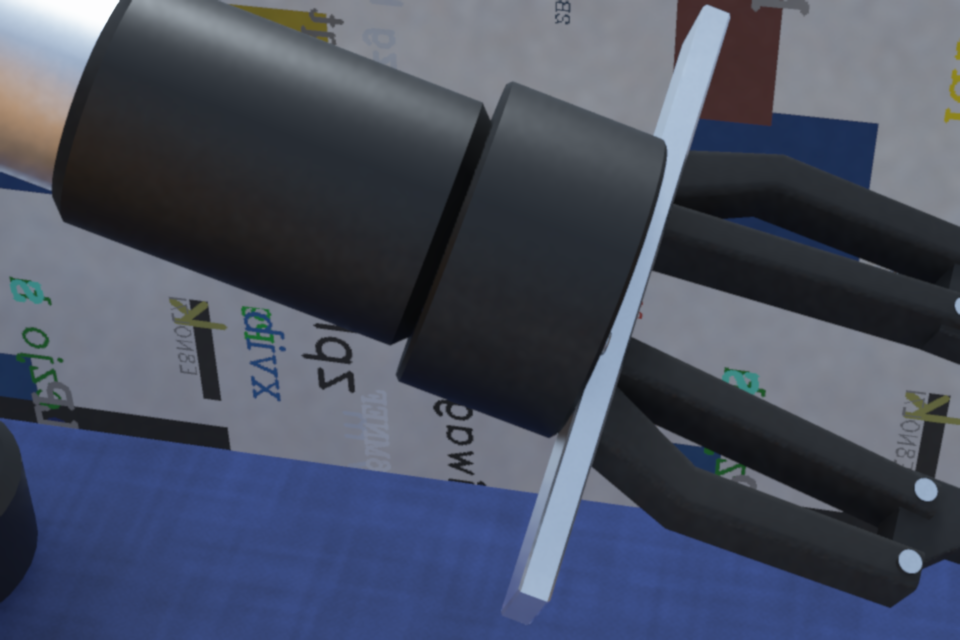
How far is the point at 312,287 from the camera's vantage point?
35.8 cm

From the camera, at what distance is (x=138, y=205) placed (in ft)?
1.158

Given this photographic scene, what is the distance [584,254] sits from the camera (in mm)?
345

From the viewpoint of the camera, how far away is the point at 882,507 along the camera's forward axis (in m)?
0.367

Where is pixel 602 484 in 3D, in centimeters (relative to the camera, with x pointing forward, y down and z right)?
(86.8, 7.4, 5.5)

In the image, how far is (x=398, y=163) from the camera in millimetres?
350

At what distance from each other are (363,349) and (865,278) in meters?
0.484

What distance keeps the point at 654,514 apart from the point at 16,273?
555 mm

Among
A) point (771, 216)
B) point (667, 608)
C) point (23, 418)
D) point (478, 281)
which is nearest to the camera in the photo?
point (478, 281)

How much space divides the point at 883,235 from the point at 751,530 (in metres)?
0.072

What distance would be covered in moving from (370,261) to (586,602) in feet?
0.659

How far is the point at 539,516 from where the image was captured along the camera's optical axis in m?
0.349

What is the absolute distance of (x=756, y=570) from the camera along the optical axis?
533mm

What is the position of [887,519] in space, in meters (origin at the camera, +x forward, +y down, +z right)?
(0.369, 0.038, 0.078)

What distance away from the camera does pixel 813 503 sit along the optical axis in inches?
33.41

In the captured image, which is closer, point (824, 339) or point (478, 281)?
point (478, 281)

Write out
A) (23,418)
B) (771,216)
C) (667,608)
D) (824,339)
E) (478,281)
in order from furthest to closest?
(23,418) > (824,339) > (667,608) > (771,216) > (478,281)

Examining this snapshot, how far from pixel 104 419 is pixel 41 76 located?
1.885ft

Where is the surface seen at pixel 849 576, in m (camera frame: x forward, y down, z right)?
(0.359, 0.048, 0.069)

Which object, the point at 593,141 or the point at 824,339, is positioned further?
the point at 824,339

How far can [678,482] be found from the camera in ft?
1.163

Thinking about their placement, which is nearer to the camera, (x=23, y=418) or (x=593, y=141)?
(x=593, y=141)

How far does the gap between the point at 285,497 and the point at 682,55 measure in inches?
8.32
